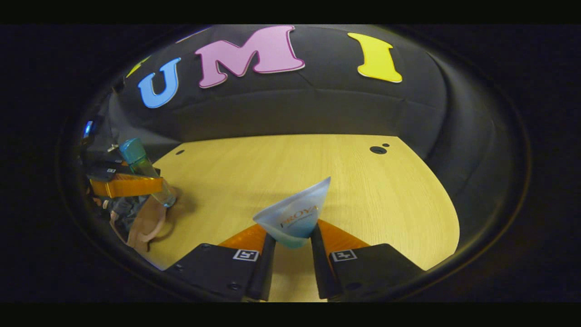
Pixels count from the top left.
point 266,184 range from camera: 29.4 centimetres.
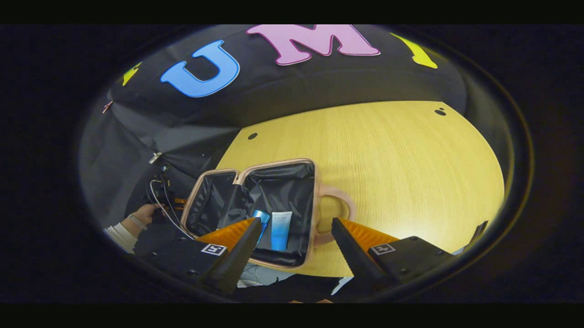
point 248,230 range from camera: 11.5 centimetres.
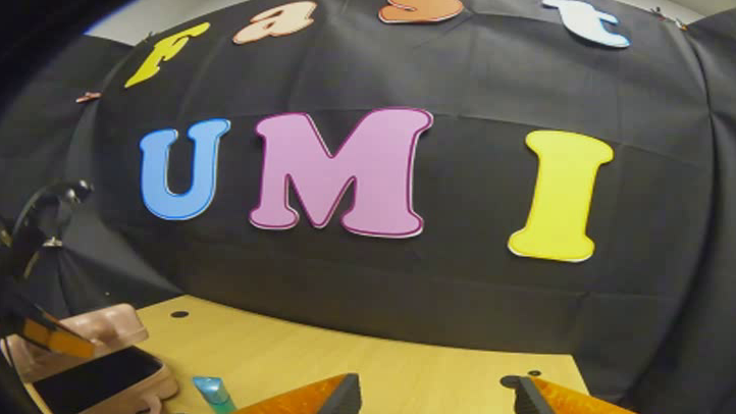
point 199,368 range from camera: 47.9 centimetres.
